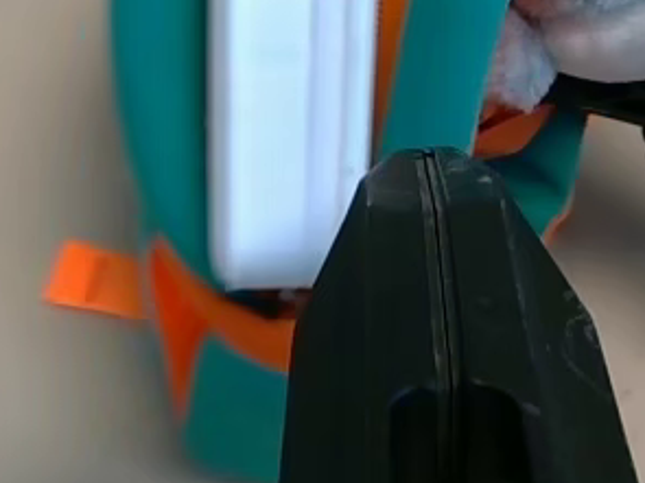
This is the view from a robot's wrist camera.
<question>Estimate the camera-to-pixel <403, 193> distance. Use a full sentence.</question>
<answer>The range from the camera to pixel <403, 193> is 10.2 centimetres.</answer>
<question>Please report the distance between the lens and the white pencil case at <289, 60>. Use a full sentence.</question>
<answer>From where the picture was taken, the white pencil case at <289, 60> is about 15.2 centimetres away.</answer>
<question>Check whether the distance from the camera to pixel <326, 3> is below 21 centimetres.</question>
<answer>Yes</answer>
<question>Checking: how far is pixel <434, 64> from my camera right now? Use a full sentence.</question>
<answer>Pixel <434, 64> has a depth from the camera of 15.8 centimetres.</answer>
